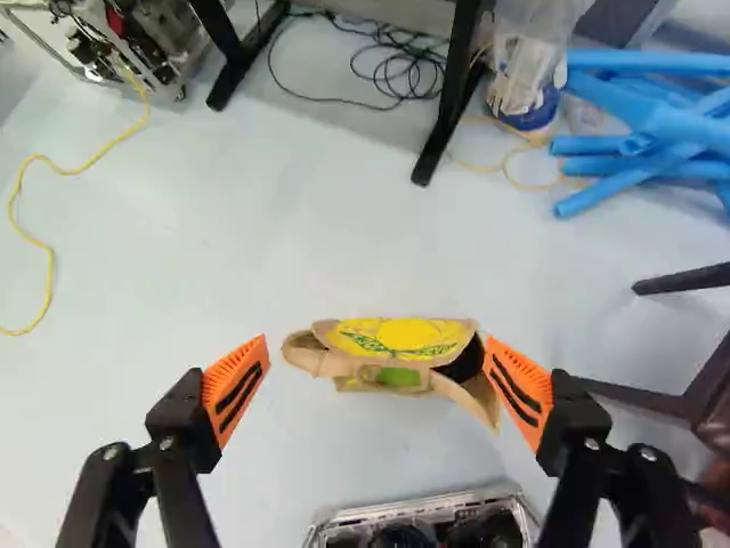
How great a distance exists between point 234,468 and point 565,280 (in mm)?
1177

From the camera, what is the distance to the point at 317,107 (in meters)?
1.04

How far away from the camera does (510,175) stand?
93.0 centimetres

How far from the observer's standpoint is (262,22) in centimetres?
109.6

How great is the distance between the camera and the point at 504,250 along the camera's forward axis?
0.88 meters

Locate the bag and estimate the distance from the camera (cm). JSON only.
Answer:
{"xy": [399, 337], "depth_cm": 73.1}

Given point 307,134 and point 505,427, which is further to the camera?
point 307,134

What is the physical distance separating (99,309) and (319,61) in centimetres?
124.6

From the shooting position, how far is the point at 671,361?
30.59 inches

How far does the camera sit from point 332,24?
1095 millimetres

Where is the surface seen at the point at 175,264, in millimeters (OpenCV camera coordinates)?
(-712, -74, 965)

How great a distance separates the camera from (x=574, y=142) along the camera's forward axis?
87.8cm

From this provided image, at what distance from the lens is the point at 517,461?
77.1 centimetres

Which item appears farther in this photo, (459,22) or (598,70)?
(598,70)

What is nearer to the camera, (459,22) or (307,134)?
(459,22)

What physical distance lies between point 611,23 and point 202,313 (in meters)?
1.61

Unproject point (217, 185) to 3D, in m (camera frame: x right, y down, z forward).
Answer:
(-0.588, -0.372, 1.014)

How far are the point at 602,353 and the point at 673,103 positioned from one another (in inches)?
27.41
